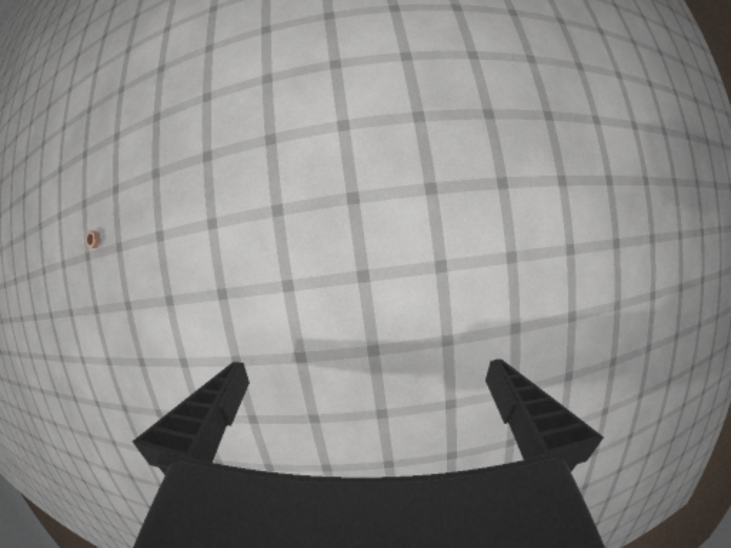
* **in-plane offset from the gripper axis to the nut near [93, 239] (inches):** left 6.2; up 2.0
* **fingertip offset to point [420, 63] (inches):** right 1.0; up 5.0; forward 2.2
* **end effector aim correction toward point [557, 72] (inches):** right 4.0; up 5.4
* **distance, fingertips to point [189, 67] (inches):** 7.1
